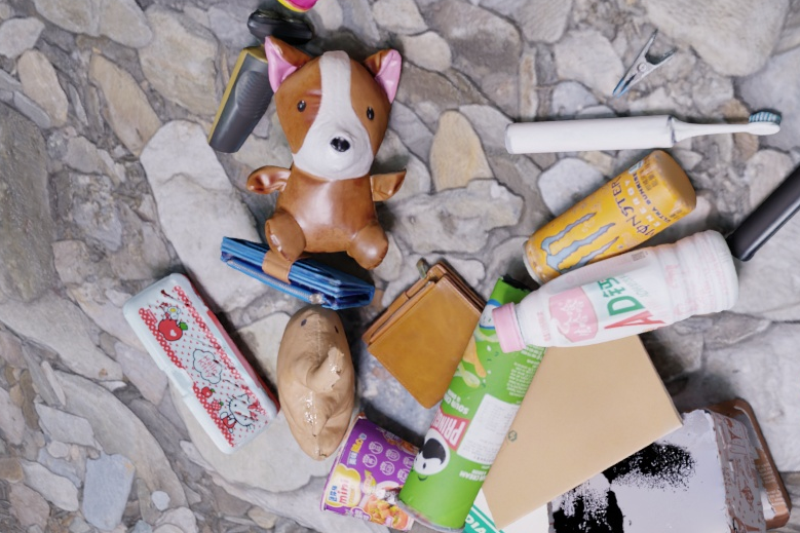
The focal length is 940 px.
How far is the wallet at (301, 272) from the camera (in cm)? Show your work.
Opposite edges: (220, 245), (371, 303)
Real span ≈ 15.8 cm
Span in pixels = √((371 − 220)² + (303 − 245)²) = 162 px
Distance from the camera = focal length × real span / span in pixels = 940 × 15.8 / 162 = 91.7 cm
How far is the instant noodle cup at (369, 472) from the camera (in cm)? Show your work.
Opposite edges: (363, 414), (336, 513)
Real span ≈ 10.9 cm
Span in pixels = √((363 − 336)² + (513 − 414)²) = 103 px
Distance from the camera = focal length × real span / span in pixels = 940 × 10.9 / 103 = 99.5 cm
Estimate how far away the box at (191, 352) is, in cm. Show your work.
Opposite edges: (145, 287), (253, 439)
Real span ≈ 20.5 cm
Span in pixels = √((253 − 145)² + (439 − 287)²) = 186 px
Distance from the camera = focal length × real span / span in pixels = 940 × 20.5 / 186 = 103.6 cm
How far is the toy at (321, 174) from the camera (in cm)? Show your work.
Opposite edges: (304, 52), (282, 279)
Real span ≈ 20.4 cm
Span in pixels = √((304 − 282)² + (279 − 52)²) = 228 px
Distance from the camera = focal length × real span / span in pixels = 940 × 20.4 / 228 = 84.1 cm
